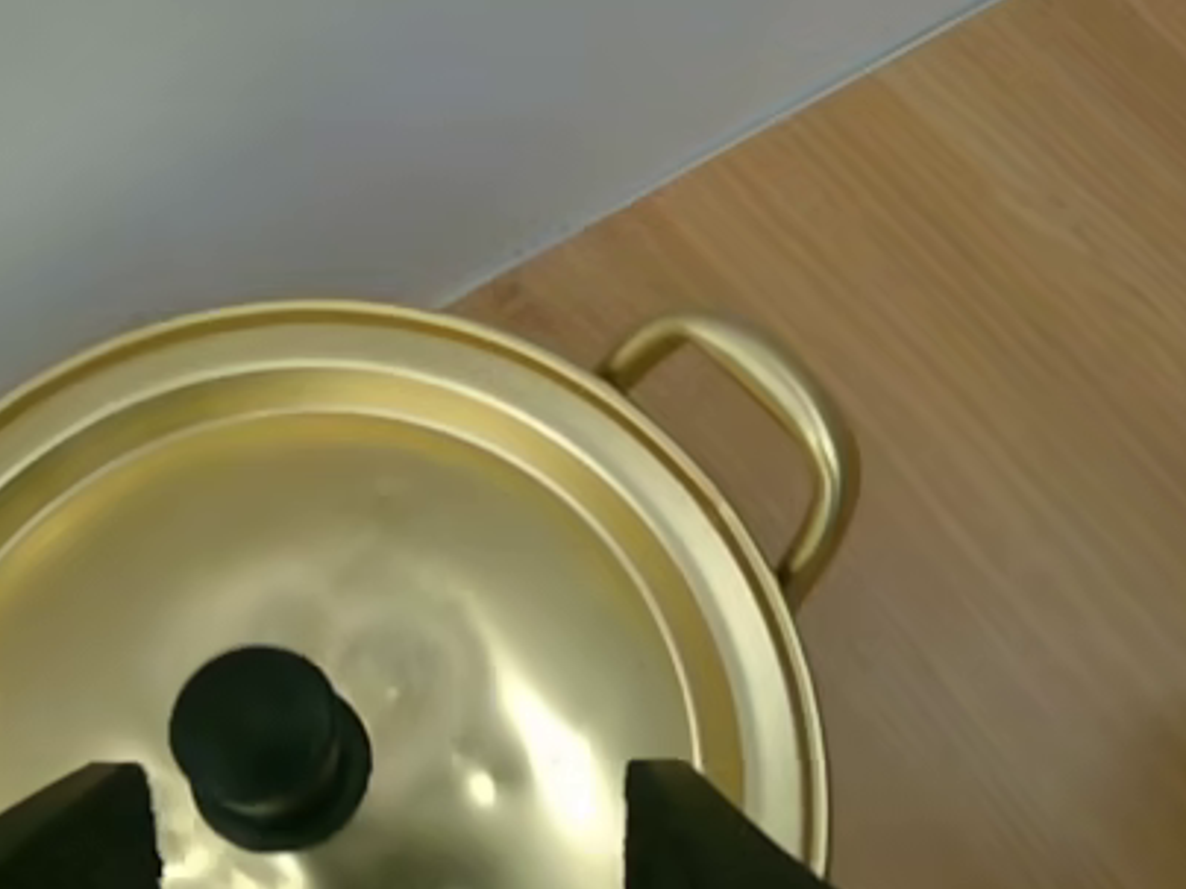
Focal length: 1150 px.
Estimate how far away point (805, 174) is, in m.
0.32
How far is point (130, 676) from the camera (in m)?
0.19
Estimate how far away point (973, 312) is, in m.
0.30
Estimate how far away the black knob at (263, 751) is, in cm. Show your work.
Real size ~ 2.5 cm
Edges: (191, 788), (351, 708)
Size in the image = sqrt((351 - 191)**2 + (788 - 708)**2) = 179 px
Depth = focal length * real size / size in the image = 1150 * 2.5 / 179 = 16.1 cm
